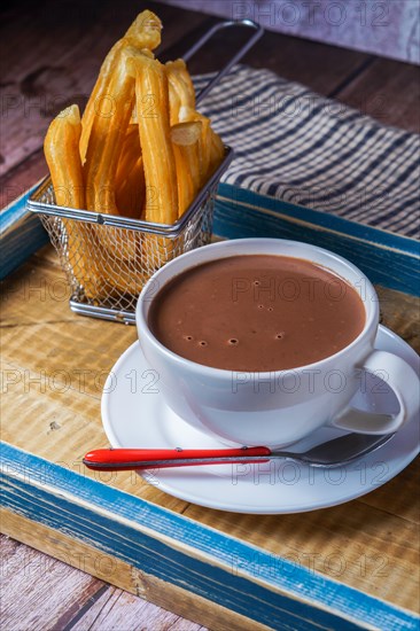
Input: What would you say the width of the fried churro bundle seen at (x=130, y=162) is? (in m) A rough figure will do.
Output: 0.08 m
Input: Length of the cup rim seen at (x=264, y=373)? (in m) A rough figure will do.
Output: 0.11 m
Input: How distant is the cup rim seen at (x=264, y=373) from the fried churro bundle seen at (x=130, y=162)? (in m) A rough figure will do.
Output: 0.18 m
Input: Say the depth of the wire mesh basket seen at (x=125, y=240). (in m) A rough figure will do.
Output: 0.72 m
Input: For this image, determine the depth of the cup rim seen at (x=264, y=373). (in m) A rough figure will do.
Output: 0.60 m
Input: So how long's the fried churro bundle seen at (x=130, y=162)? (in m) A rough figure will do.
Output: 0.15 m
